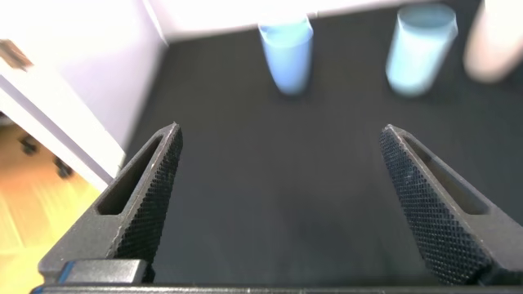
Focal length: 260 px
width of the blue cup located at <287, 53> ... 7.2 centimeters
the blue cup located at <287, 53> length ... 12.8 centimeters
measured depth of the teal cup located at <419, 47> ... 36.0 centimeters
